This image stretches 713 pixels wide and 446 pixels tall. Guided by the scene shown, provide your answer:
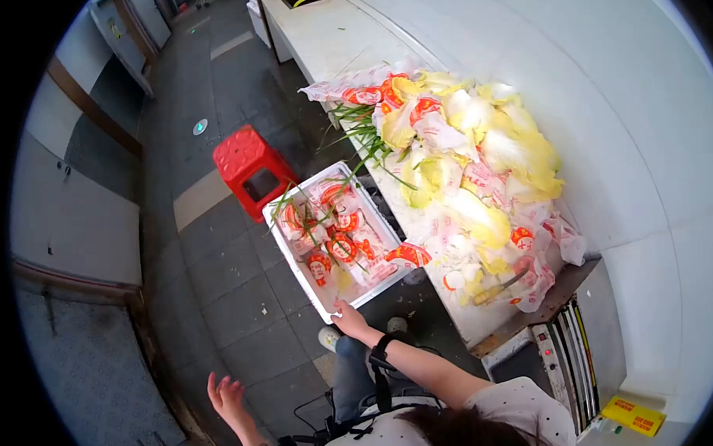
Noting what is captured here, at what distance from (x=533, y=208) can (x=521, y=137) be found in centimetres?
19.3

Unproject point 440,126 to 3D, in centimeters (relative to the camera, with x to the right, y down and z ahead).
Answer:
(17.4, -20.6, 46.1)

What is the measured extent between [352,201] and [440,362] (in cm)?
88.7

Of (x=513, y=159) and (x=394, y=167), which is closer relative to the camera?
(x=513, y=159)

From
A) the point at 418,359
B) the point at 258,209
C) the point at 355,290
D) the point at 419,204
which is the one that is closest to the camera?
the point at 418,359

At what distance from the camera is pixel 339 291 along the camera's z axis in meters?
1.214

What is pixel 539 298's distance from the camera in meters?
0.486

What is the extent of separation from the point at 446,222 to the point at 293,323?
1127 millimetres

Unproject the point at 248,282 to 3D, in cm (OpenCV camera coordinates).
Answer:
(-68.7, 36.6, 138.6)

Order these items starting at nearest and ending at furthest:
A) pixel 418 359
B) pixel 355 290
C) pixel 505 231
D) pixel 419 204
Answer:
pixel 418 359, pixel 505 231, pixel 419 204, pixel 355 290

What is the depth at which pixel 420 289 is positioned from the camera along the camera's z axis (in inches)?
52.31

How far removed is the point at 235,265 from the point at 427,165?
4.402ft

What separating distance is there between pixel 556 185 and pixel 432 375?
1.734ft

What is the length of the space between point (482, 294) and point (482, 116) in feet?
1.481

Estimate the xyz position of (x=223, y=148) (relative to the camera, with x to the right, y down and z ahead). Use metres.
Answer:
(-0.717, -0.400, 1.115)

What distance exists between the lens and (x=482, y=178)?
21.57 inches

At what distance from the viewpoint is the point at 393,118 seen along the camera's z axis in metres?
0.632

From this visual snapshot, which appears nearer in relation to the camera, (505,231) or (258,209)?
(505,231)

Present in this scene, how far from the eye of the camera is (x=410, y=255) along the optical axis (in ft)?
1.970

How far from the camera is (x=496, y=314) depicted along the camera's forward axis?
0.533m

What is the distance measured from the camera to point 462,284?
558 mm

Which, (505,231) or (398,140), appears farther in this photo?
(398,140)

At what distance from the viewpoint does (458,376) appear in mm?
310
